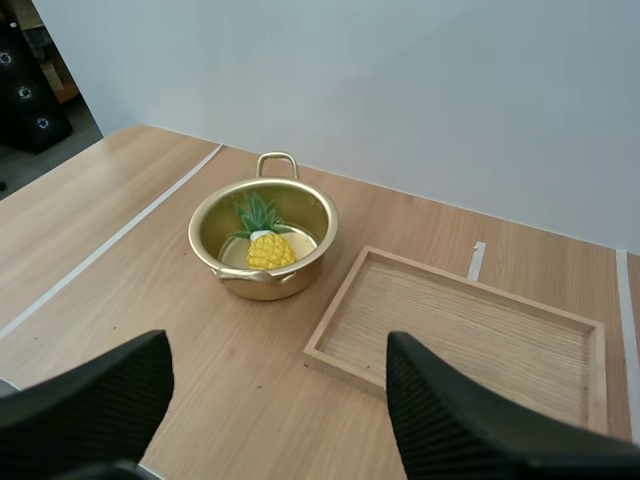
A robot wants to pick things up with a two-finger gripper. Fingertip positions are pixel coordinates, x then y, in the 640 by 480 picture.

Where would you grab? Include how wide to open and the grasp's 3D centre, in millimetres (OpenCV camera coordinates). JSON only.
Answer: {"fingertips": [[459, 305], [478, 275]], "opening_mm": 54, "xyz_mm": [165, 53, 437]}

